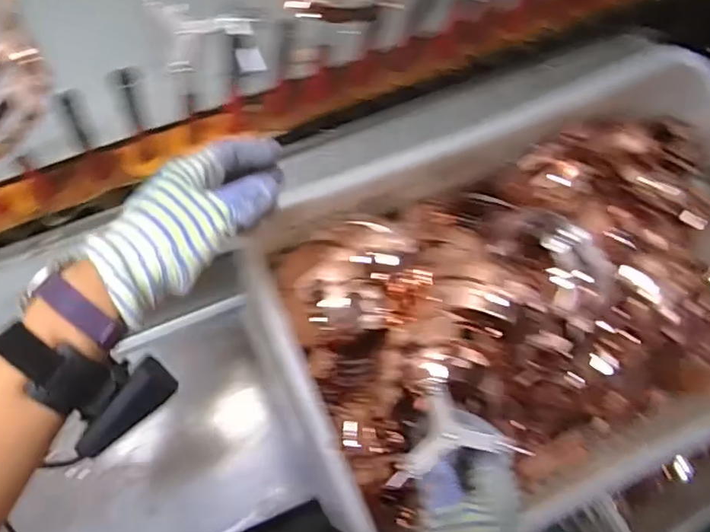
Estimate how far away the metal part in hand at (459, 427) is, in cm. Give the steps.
Edges: (435, 380), (392, 488)
Actual size ≈ 8.1 cm
Size in pixels = √((435 - 392)² + (488 - 380)²) = 116 px
Focal length ≈ 590 px
Depth = focal length · actual size / size in pixels = 590 · 8.1 / 116 = 41.2 cm
